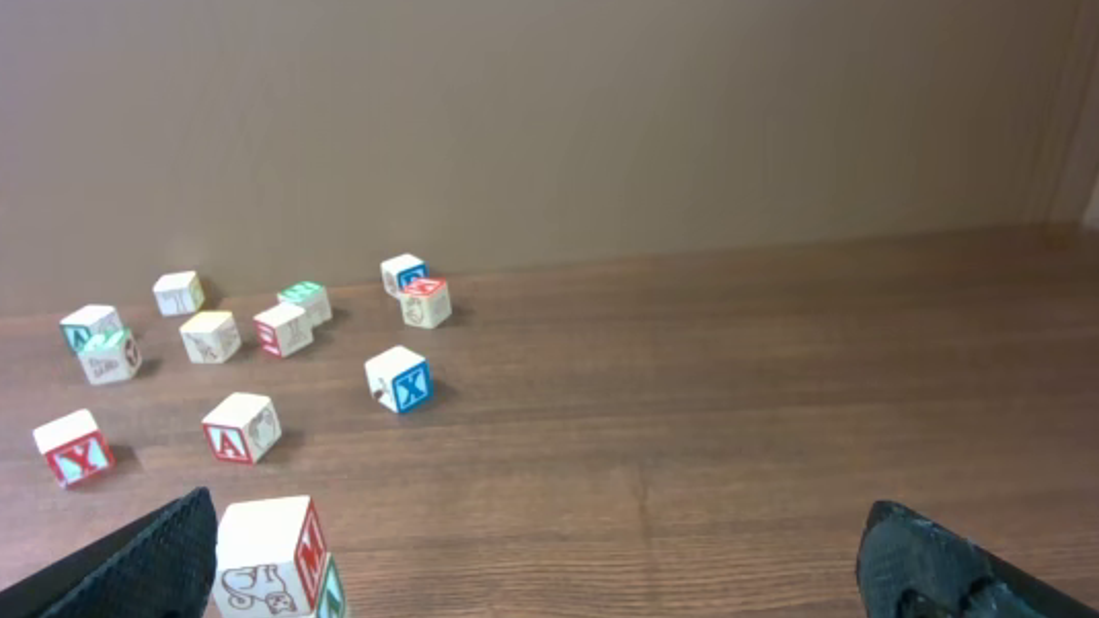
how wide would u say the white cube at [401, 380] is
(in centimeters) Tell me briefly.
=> The breadth of the white cube at [401, 380] is about 4.3cm.
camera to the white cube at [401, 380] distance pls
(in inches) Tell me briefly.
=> The distance from the camera to the white cube at [401, 380] is 17.3in.
